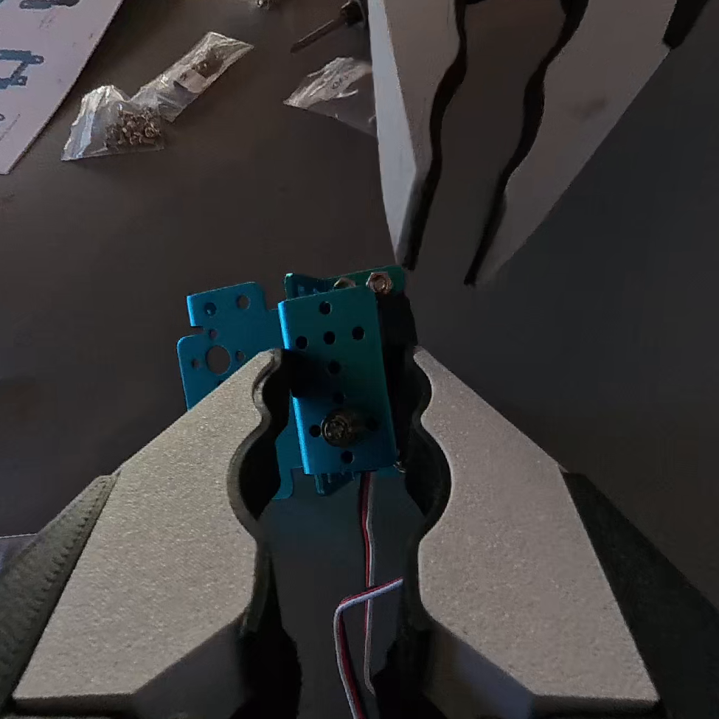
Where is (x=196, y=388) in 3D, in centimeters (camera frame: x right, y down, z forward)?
(-4.6, 0.9, 16.4)

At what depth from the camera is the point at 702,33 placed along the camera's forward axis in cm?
25.9

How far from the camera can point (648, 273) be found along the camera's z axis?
202 mm

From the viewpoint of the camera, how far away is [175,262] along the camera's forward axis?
0.838ft

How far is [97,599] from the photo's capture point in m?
0.071

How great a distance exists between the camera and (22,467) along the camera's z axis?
214 millimetres

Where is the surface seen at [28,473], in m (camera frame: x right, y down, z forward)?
(-0.121, 0.043, 0.211)

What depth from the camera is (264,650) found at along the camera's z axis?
0.159 m

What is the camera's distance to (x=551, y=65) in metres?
0.139

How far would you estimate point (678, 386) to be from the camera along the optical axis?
0.583 ft

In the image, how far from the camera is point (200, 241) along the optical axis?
0.850 feet
